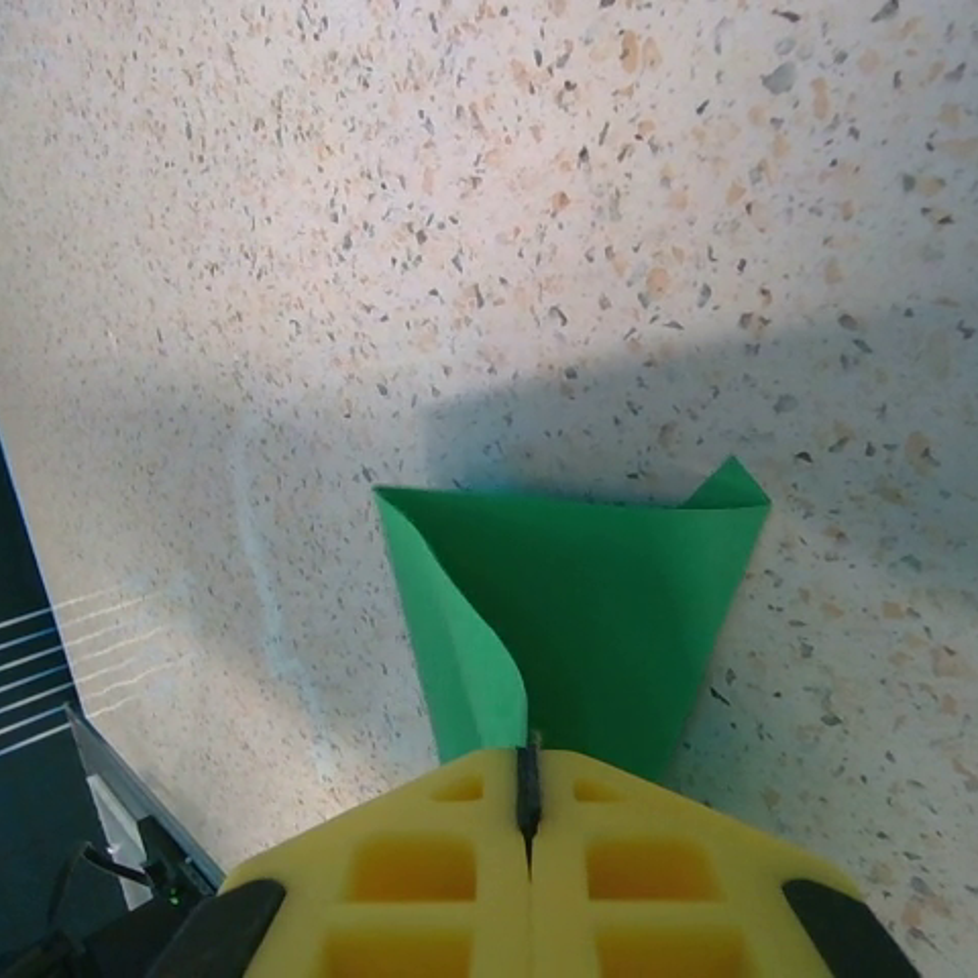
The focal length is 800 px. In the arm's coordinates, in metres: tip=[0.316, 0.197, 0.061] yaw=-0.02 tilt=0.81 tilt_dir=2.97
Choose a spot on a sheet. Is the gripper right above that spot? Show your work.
Sheet: at (602, 600)
Spot straight below the gripper: (775, 628)
Error right in the image ≈ -0.029 m
Error up in the image ≈ -0.003 m
Image right, in the arm's axes = (cos(yaw), sin(yaw)) = (cos(-0.02), sin(-0.02)) = (1.000, -0.020)
Image up, in the arm's axes = (-sin(yaw), cos(yaw)) = (0.020, 1.000)
Move = error right × image right + error up × image up = -0.029 × (1.000, -0.020) + (-0.003) × (0.020, 1.000) = (-0.029, -0.002) m
New position = tip + move = (0.316, 0.197) + (-0.029, -0.002) = (0.287, 0.195) m
Length of the move = √((-0.029)² + (-0.002)²) = 0.029 m
Lined up (within 0.02 m)? 0.029 ≥ 0.02, so no
